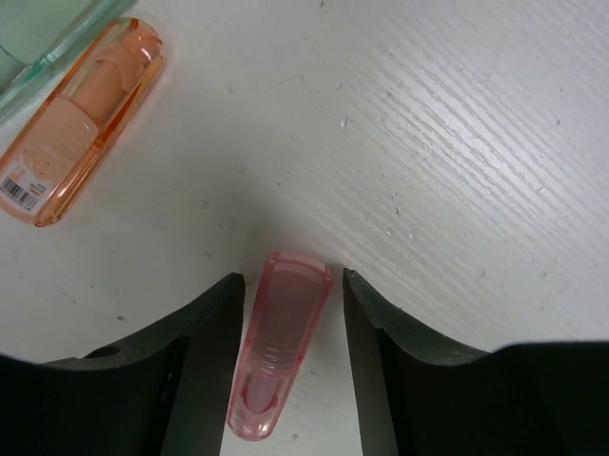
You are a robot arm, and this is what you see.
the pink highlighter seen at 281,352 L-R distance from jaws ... 0.2 inches left
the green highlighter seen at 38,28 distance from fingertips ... 4.8 inches
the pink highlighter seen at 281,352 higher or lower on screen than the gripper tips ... lower
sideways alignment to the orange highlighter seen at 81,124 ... 2.8 inches left
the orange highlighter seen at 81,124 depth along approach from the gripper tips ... 1.1 inches
